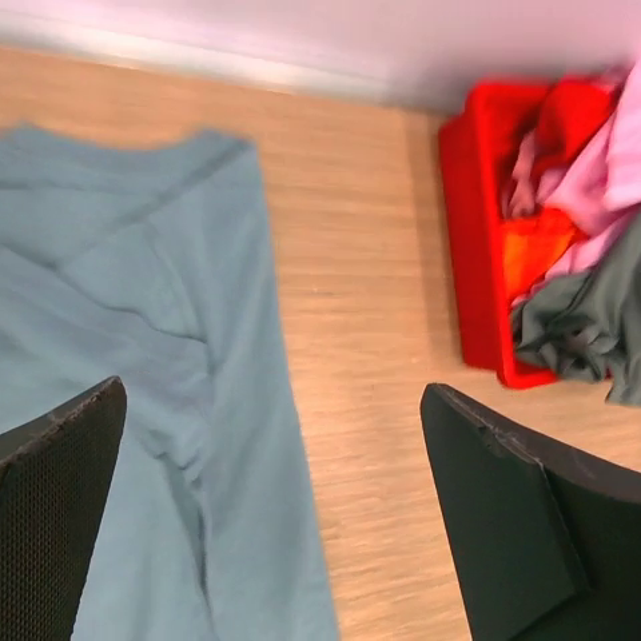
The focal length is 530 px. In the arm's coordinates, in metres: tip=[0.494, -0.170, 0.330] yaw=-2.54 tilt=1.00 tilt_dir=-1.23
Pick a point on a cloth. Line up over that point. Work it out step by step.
Cloth: pixel (94, 261)
Where the gripper would land: (145, 371)
Offset right in the image ≈ -0.042 m
Offset up in the image ≈ 0.089 m
Image right, in the arm's axes = (cos(yaw), sin(yaw)) = (cos(-2.54), sin(-2.54)) = (-0.824, -0.566)
Image up, in the arm's axes = (-sin(yaw), cos(yaw)) = (0.566, -0.824)
Move = offset right · image right + offset up · image up = -0.042 · (-0.824, -0.566) + 0.089 · (0.566, -0.824) = (0.085, -0.050) m
Goal = tip + move = (0.494, -0.170) + (0.085, -0.050) = (0.579, -0.220) m
Distance to move = √(0.085² + (-0.050)²) = 0.099 m
Lined up already (within 0.02 m)? 0.099 ≥ 0.02, so no
